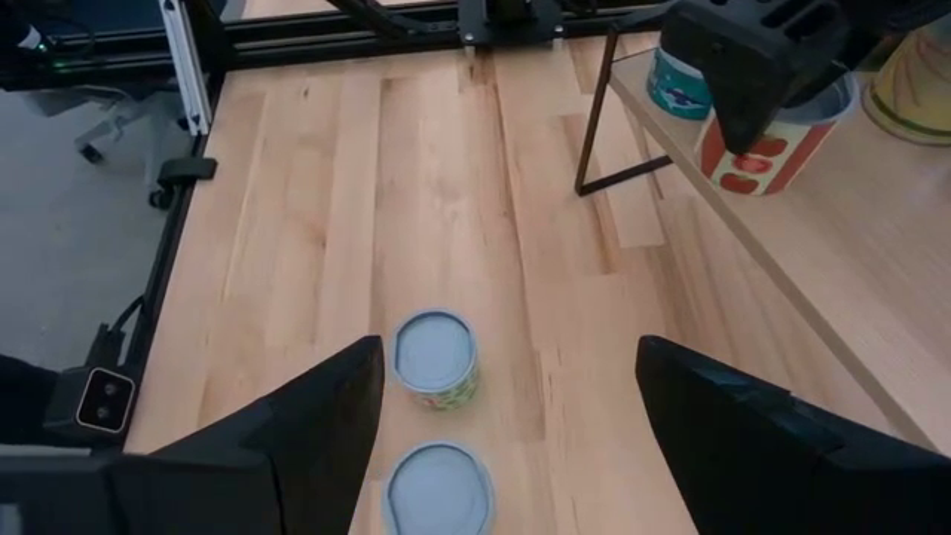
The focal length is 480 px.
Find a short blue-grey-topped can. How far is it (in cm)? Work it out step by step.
Location: (437, 495)
Edge pixels: (385, 488), (492, 488)
Span in pixels = 492 - 385 = 107 px
Actual span ≈ 6.3 cm
Depth = focal length × actual span / span in pixels = 480 × 6.3 / 107 = 28.3 cm
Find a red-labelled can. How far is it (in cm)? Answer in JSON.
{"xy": [754, 173], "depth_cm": 27.4}
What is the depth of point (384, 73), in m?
0.582
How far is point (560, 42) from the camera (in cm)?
59.4
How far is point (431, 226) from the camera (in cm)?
47.0
